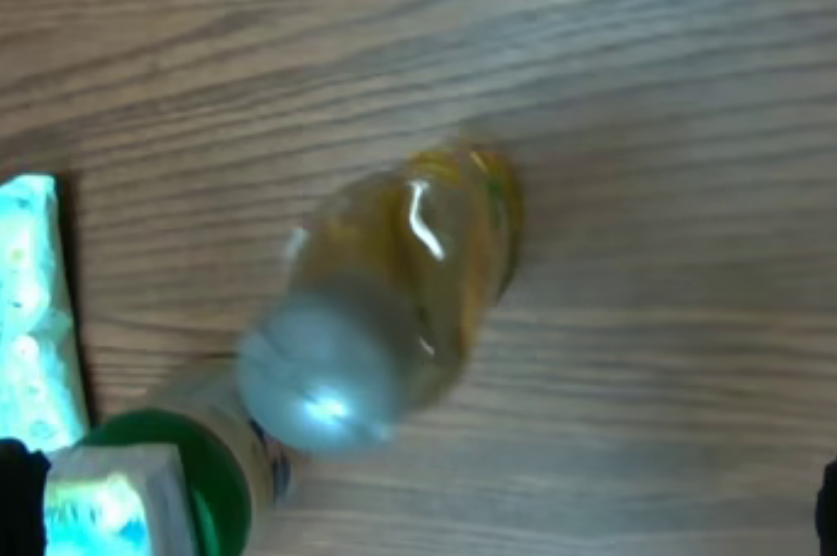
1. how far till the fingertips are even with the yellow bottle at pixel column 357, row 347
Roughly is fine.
0.04 m
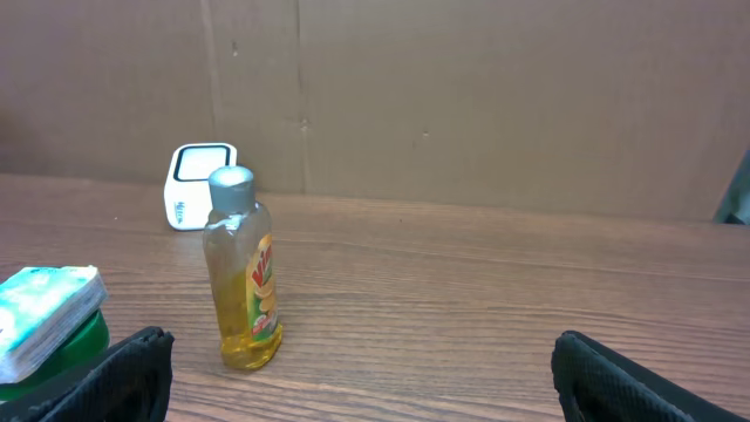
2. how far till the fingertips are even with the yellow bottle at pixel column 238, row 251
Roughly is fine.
0.16 m
